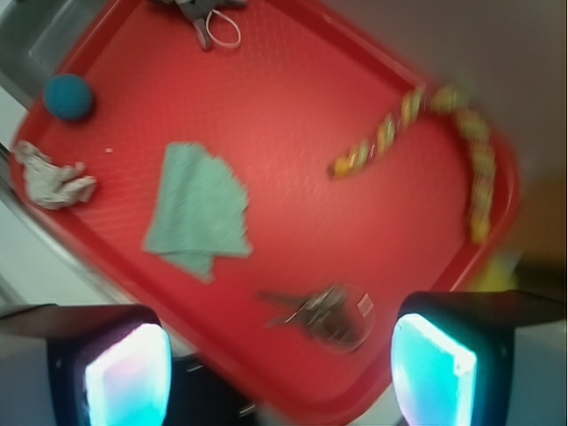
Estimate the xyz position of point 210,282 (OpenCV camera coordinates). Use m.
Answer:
(-0.054, 0.060, 0.270)

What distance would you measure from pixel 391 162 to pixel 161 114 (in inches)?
8.65

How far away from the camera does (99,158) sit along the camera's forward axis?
27.2cm

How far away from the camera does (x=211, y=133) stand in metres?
0.27

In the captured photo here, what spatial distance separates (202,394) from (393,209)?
0.24 meters

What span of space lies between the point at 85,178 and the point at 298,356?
0.25 metres

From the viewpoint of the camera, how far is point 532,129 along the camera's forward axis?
26.2 centimetres

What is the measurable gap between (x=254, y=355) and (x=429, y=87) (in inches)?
11.57

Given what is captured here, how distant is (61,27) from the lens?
27.9cm

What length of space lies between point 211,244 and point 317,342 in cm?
13.3

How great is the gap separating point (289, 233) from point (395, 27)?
22.0cm

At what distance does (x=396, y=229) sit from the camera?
268mm

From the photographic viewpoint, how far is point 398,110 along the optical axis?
0.26 meters

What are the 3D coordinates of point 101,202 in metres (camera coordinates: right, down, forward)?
(-0.160, -0.014, 0.272)

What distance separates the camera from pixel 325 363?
26.9cm

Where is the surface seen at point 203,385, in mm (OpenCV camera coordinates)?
(-61, 155, 263)

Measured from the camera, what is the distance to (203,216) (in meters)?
0.26

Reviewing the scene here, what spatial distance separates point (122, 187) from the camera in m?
0.27
